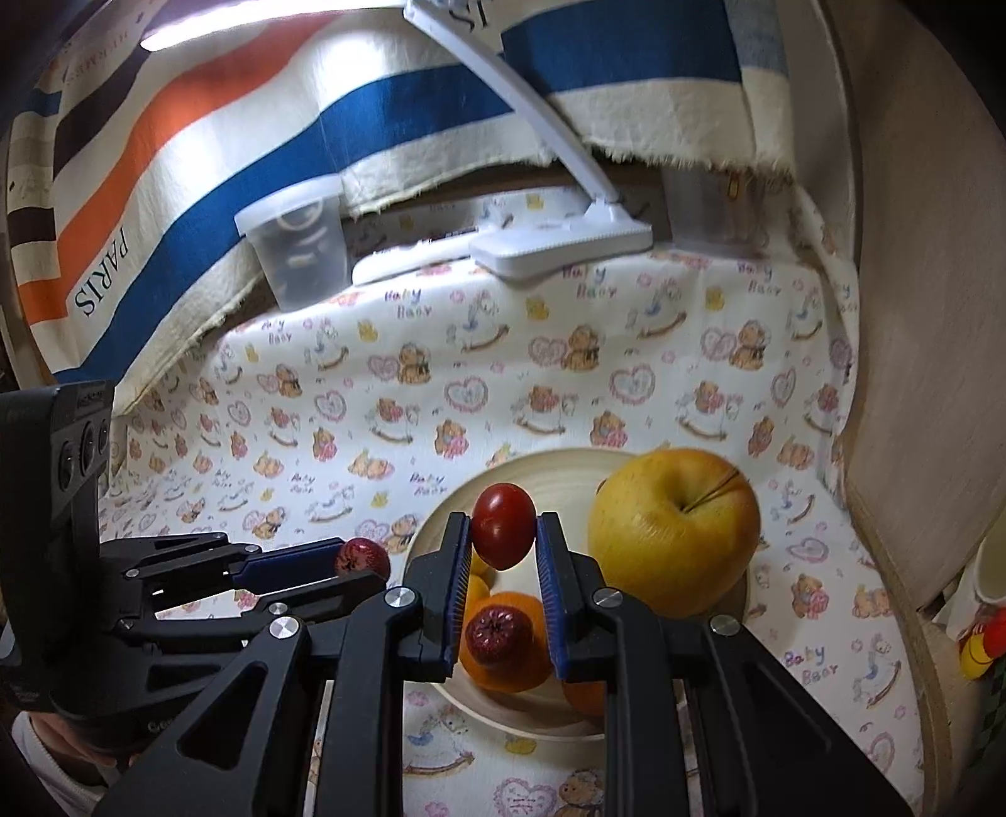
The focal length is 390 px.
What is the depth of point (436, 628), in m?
0.074
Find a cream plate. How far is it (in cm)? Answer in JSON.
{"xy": [560, 481], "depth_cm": 27.3}
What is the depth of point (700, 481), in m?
0.163
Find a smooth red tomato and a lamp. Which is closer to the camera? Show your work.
Smooth red tomato: pixel (504, 511), depth ≈ 11.9 cm
Lamp: pixel (605, 230), depth ≈ 24.4 cm
Depths: 11.9 < 24.4
Closer: smooth red tomato
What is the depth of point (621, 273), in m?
0.243
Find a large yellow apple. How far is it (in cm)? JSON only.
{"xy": [676, 548], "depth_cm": 14.2}
